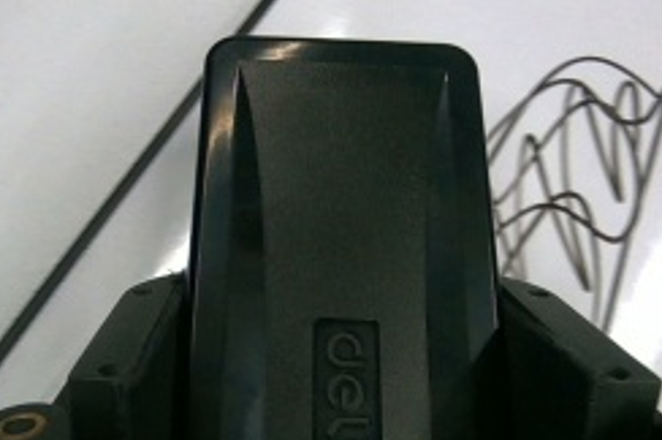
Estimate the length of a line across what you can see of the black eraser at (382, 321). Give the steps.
Actual span ≈ 4.0 cm
Edge pixels: (193, 321), (495, 321)
Apparent span = 495 - 193 = 302 px
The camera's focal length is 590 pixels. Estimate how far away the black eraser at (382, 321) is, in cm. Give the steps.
Depth = focal length · actual span / apparent span = 590 · 4.0 / 302 = 7.8 cm
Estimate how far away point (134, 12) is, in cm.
14.9
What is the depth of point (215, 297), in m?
0.079
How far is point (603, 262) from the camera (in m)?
0.123
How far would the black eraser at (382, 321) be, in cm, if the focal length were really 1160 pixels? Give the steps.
Depth = focal length · actual span / apparent span = 1160 · 4.0 / 302 = 15.4 cm
